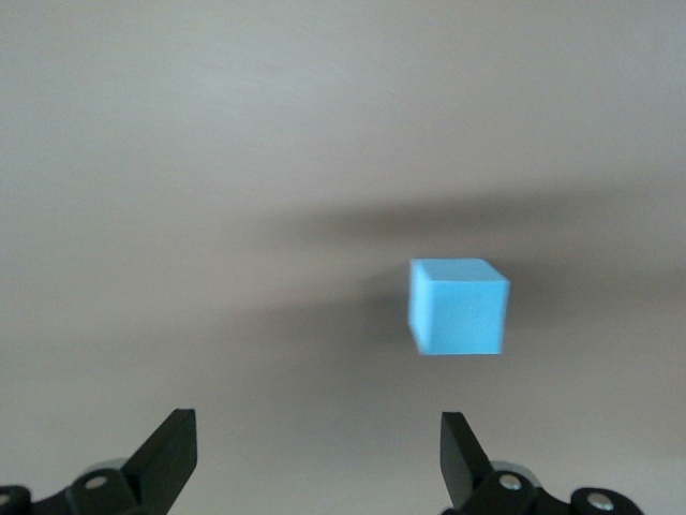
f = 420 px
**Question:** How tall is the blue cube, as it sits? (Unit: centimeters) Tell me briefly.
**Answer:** As it sits, the blue cube is 7.5 centimeters tall.

